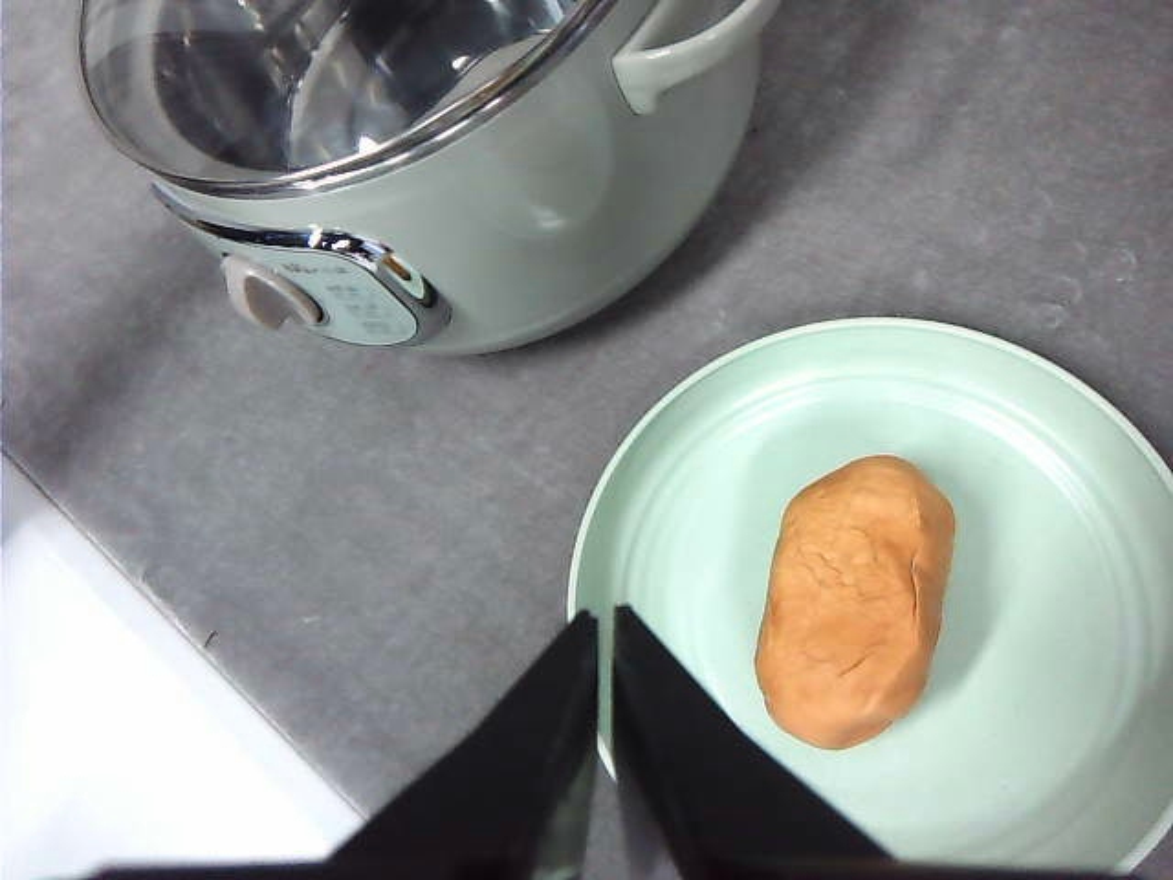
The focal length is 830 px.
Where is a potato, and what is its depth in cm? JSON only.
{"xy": [866, 541], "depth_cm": 24.0}
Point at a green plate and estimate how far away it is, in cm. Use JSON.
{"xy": [1032, 759], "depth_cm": 25.7}
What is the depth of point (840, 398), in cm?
31.1
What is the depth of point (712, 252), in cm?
36.0
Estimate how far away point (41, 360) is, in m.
0.473
